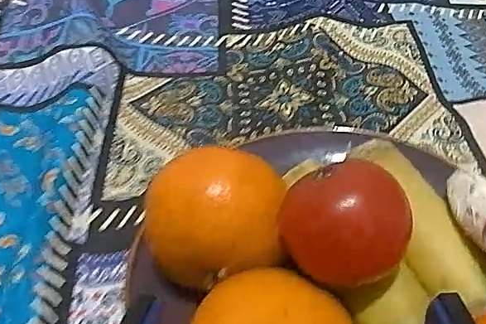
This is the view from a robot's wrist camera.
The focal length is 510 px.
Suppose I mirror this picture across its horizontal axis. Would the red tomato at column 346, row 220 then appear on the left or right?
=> Right.
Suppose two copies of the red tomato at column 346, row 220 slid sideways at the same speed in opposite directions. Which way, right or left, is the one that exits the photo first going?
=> Right.
